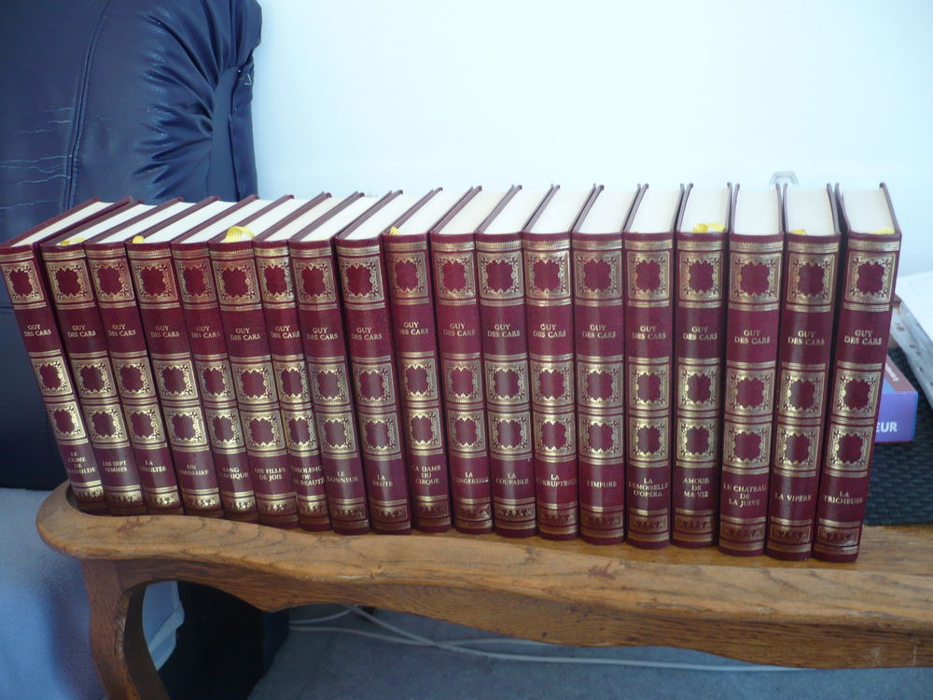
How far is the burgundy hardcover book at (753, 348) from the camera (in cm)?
61.6
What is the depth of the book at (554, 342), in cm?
64.5
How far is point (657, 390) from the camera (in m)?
0.617
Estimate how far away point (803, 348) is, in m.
0.582
